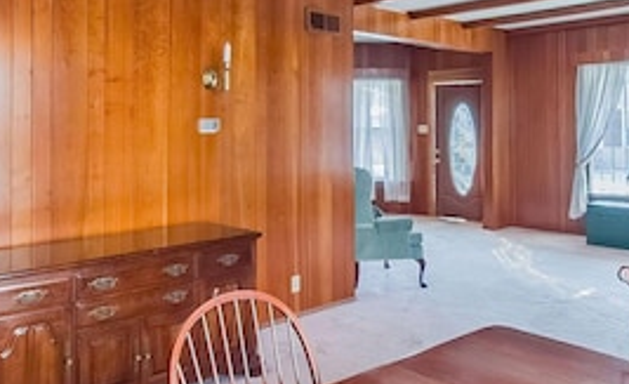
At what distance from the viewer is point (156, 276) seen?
121 inches

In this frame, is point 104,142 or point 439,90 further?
point 439,90

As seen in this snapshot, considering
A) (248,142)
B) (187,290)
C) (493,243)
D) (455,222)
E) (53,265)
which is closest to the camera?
(53,265)

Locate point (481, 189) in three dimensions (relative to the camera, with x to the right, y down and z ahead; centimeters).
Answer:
(224, -9, 874)

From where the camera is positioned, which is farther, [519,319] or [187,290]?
[519,319]

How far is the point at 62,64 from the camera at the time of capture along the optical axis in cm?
313

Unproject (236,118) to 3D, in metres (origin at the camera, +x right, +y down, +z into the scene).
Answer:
(-0.53, -0.50, 4.06)

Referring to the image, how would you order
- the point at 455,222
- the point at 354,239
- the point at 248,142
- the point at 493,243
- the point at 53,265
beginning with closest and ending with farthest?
the point at 53,265 < the point at 248,142 < the point at 354,239 < the point at 493,243 < the point at 455,222

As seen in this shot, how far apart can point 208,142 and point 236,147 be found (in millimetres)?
234

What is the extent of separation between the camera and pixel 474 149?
8.81m

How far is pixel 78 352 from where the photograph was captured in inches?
111

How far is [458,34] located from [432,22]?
61 centimetres

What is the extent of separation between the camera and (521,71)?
840 cm

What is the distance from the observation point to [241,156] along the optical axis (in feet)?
13.5

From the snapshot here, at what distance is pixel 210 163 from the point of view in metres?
3.93

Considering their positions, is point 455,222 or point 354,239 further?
point 455,222

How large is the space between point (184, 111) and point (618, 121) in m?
6.00

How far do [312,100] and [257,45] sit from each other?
2.11ft

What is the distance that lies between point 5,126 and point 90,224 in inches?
28.0

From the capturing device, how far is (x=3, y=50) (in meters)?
2.91

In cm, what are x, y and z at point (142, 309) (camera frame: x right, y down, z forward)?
(-84, 55, 303)

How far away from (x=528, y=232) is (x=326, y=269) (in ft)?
14.4

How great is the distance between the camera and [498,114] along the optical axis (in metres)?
8.38
